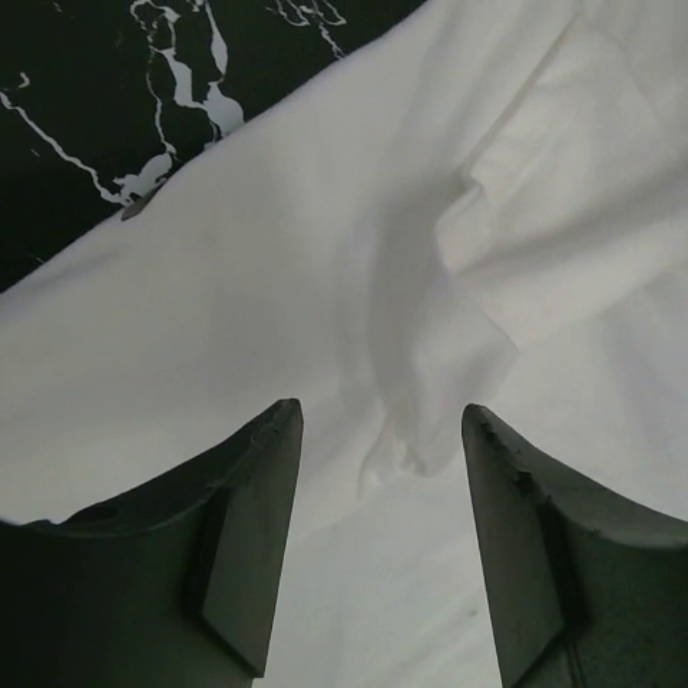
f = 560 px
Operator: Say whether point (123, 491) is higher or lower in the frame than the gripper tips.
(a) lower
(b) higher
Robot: a
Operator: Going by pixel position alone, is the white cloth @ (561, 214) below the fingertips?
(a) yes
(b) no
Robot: b
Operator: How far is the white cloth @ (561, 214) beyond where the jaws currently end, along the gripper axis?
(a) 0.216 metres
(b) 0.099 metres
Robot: b
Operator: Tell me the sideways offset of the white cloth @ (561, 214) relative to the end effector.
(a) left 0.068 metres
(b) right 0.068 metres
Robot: b
